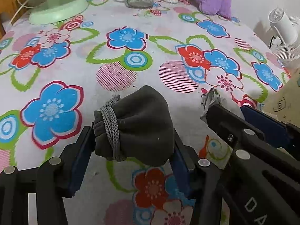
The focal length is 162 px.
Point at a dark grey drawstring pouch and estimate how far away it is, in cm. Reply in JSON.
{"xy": [139, 125], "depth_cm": 9.9}
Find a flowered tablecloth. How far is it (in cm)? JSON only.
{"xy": [74, 68], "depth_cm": 23.1}
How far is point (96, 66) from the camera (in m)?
0.233
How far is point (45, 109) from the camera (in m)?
0.180
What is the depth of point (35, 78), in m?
0.216
